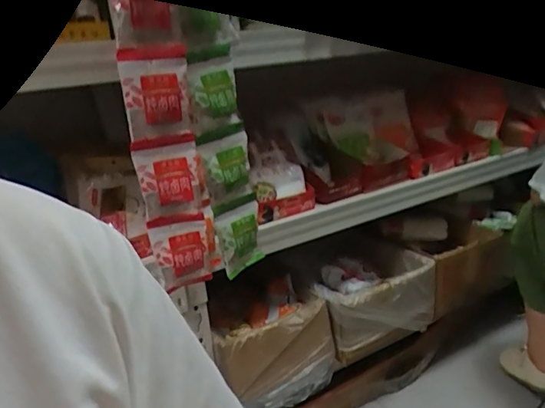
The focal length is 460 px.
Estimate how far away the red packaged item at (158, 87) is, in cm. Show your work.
Edge pixels: (149, 45), (161, 136)
Physical size ~ 12.6 cm
Apparent size = sqrt((161 - 149)**2 + (136 - 45)**2) = 92 px
Distance = focal length * physical size / apparent size = 460 * 12.6 / 92 = 63.0 cm
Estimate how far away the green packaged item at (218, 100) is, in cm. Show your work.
Edge pixels: (207, 60), (219, 138)
Physical size ~ 11.7 cm
Apparent size = sqrt((219 - 207)**2 + (138 - 60)**2) = 79 px
Distance = focal length * physical size / apparent size = 460 * 11.7 / 79 = 68.1 cm
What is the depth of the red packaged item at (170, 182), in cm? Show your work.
Edge pixels: (161, 137), (173, 215)
Physical size ~ 11.7 cm
Apparent size = sqrt((173 - 161)**2 + (215 - 137)**2) = 79 px
Distance = focal length * physical size / apparent size = 460 * 11.7 / 79 = 68.1 cm
